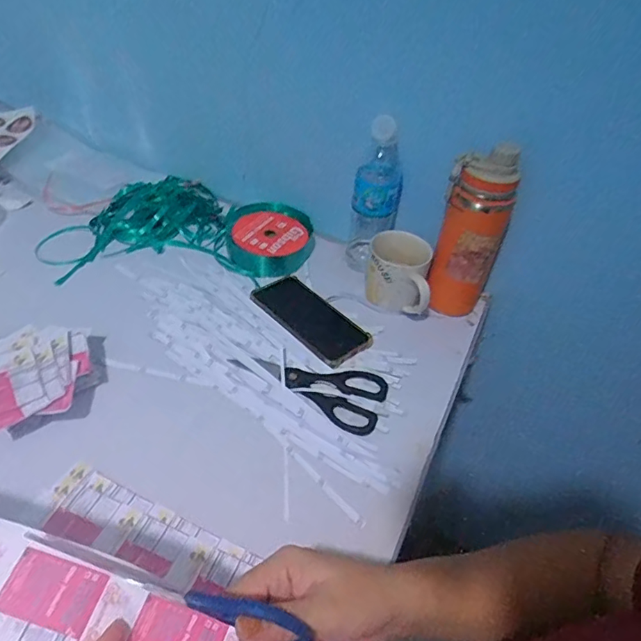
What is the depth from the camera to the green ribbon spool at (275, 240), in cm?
76.0
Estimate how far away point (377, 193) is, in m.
0.68
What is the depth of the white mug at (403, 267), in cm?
68.7
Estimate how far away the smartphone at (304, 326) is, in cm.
66.7
